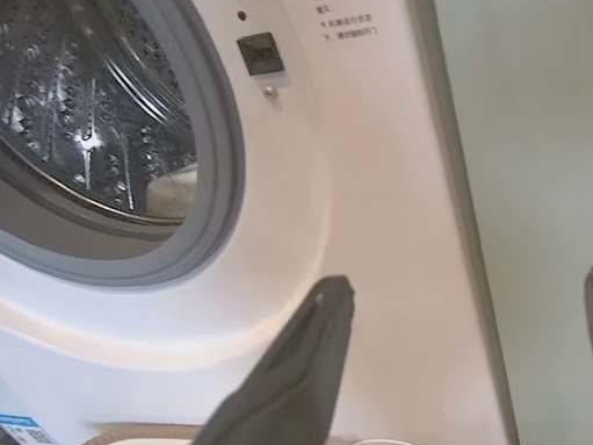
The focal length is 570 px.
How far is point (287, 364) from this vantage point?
0.088m

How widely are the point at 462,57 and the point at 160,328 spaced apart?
0.383 metres

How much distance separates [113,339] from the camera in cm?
59.4

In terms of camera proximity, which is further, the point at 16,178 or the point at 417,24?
the point at 16,178

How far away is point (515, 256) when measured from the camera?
0.340 metres

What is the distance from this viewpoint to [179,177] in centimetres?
51.0

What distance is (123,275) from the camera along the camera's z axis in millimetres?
535

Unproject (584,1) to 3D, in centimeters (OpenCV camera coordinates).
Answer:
(13.1, -10.5, 24.2)

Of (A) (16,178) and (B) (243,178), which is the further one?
(A) (16,178)

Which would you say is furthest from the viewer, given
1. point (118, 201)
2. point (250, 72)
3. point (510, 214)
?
point (118, 201)

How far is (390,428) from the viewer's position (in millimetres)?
496

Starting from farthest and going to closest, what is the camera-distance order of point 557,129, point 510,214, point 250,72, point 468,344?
1. point 468,344
2. point 250,72
3. point 510,214
4. point 557,129

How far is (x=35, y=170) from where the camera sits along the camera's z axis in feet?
1.939

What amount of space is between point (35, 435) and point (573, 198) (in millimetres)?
686

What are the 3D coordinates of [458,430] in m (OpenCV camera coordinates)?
(0.132, 0.176, 0.464)

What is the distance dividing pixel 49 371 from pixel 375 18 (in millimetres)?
509

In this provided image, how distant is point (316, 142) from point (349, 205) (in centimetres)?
4.4

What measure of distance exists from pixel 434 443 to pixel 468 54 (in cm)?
34.9

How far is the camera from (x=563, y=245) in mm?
322

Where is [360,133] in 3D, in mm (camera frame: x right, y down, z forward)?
(36, -51, 333)

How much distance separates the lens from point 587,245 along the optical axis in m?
0.315

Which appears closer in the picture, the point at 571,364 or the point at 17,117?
the point at 571,364

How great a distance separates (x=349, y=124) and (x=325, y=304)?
0.802ft
